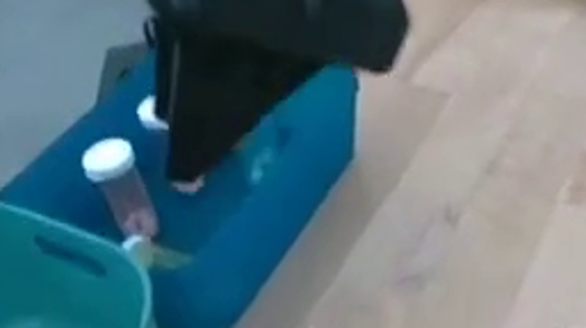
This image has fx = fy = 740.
Measured from the camera, is the spot at [299, 69] farther than the spot at [103, 304]?
No.
In this picture, how far from the camera is the spot at [137, 144]? Reply in plain English.
Estimated at 46.1 centimetres.
please estimate depth for the spot at [35, 94]
Reply in plain English.
Depth: 218.5 centimetres.
need distance the spot at [103, 304] to the spot at [137, 144]
Reply in plain English.
The distance is about 12.6 centimetres.
Tell me how far into the scene the spot at [411, 153] sits, measured from the camera. Reply in plain English.
The camera is 46.1 centimetres from the spot at [411, 153].
From where this photo was taken, how far away is the spot at [521, 222]? Reply in plain English.
The camera is 40.1 centimetres from the spot at [521, 222].
What's the camera's distance to the spot at [263, 42]? Reply in plain English.
Its depth is about 17.3 centimetres.
